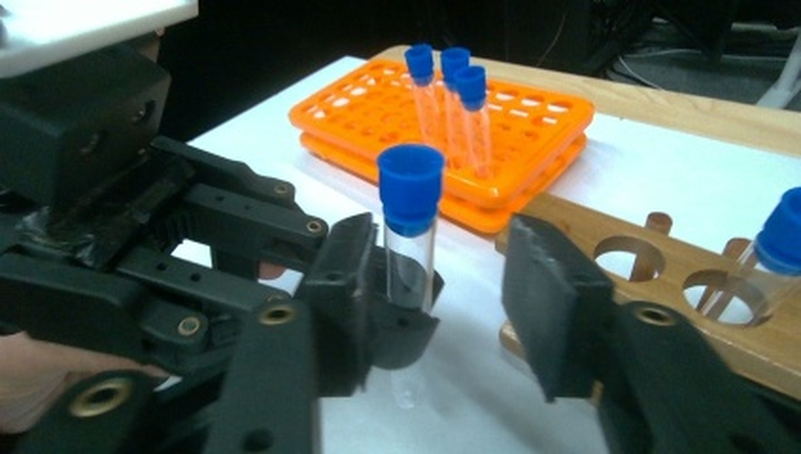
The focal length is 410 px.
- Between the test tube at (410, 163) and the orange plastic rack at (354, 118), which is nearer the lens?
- the test tube
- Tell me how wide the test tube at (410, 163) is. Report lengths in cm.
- 1.3 centimeters
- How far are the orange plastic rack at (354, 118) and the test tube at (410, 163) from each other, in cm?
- 26.7 centimeters
